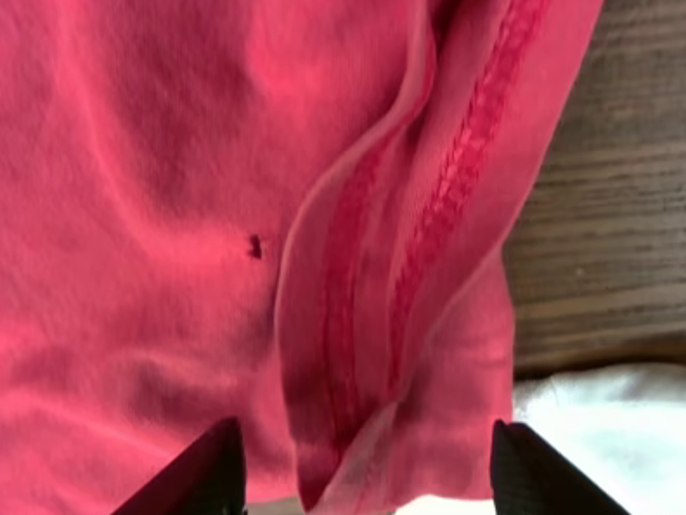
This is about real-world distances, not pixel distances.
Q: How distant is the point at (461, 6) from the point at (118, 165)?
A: approx. 6.4 centimetres
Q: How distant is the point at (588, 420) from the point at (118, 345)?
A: approx. 9.8 centimetres
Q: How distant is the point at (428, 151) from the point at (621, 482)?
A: approx. 8.3 centimetres
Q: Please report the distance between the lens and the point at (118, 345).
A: approx. 12.3 centimetres
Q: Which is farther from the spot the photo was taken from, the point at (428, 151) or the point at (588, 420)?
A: the point at (588, 420)
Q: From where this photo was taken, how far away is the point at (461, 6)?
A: approx. 8.0 centimetres
